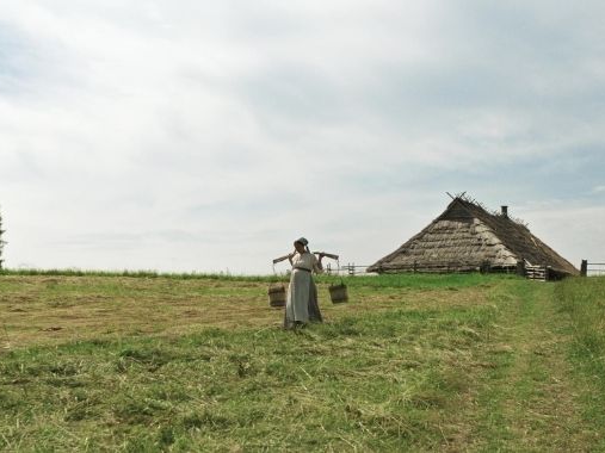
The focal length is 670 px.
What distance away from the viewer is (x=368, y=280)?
29392 mm

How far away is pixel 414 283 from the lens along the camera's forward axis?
2850cm

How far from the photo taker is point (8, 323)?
13.3 meters

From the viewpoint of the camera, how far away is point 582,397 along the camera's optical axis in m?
7.10

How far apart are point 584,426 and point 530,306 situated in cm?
1289

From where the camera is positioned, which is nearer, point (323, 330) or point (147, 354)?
point (147, 354)

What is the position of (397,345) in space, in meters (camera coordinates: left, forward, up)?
(-1.48, 10.35, -1.84)

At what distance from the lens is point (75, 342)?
10295mm

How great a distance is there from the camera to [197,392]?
722 cm

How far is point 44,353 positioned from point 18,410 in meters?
2.67

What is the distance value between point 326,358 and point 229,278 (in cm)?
2329

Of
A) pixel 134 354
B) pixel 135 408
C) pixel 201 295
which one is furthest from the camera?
pixel 201 295

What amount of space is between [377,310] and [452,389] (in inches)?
355

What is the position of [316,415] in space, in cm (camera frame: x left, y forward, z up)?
(-13, 619, -175)

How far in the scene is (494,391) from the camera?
295 inches

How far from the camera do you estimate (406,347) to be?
10.1m

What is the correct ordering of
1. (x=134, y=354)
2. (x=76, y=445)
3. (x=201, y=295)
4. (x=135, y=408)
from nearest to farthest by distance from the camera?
(x=76, y=445) → (x=135, y=408) → (x=134, y=354) → (x=201, y=295)

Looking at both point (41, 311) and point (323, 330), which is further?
point (41, 311)

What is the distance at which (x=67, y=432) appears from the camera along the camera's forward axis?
5.82 meters

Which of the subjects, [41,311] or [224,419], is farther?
[41,311]

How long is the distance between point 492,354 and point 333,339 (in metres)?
2.53

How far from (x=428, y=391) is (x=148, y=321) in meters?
8.37

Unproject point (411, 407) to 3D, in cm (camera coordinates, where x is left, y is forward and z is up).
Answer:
(-105, 647, -175)
